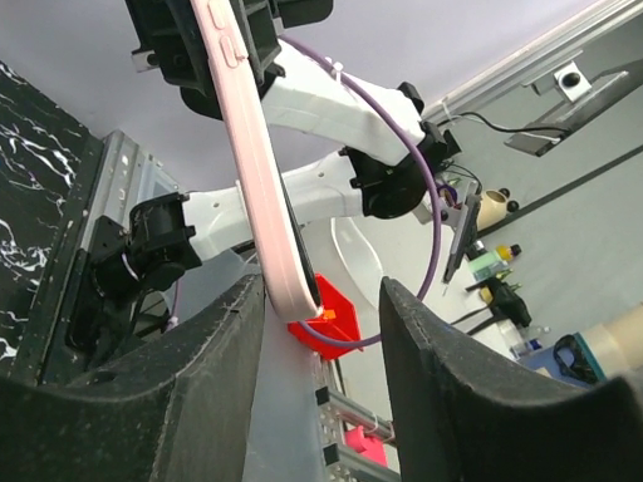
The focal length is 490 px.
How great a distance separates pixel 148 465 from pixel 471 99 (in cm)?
82.0

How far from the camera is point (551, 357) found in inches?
88.12

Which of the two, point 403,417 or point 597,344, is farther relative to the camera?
point 597,344

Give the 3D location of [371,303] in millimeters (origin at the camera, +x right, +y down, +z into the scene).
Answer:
(128, 159, 1270)

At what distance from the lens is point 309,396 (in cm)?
89.1

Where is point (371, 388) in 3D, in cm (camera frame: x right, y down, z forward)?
(25.1, 74.2, 250.0)

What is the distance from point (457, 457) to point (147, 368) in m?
0.047

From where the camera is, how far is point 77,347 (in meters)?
0.522

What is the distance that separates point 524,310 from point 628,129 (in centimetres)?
132.2

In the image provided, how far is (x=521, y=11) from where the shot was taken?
72.8 cm

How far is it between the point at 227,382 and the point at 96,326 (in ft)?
1.694

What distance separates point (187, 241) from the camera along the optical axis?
0.522 m

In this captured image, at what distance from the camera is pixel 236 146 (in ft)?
0.493

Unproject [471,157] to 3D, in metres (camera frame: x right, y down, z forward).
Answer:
(1.027, -0.572, 3.334)

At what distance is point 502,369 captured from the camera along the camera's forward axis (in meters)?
0.079

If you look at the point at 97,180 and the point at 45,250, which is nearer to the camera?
the point at 45,250

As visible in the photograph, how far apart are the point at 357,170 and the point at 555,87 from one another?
0.454m

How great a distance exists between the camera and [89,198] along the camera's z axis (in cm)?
65.6

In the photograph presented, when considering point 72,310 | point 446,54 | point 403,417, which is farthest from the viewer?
point 446,54

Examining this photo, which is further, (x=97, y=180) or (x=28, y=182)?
(x=97, y=180)

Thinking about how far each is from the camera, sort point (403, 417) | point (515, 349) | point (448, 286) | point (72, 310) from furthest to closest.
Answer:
1. point (448, 286)
2. point (515, 349)
3. point (72, 310)
4. point (403, 417)

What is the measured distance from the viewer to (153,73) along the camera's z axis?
70.8cm

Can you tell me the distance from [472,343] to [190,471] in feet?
0.177
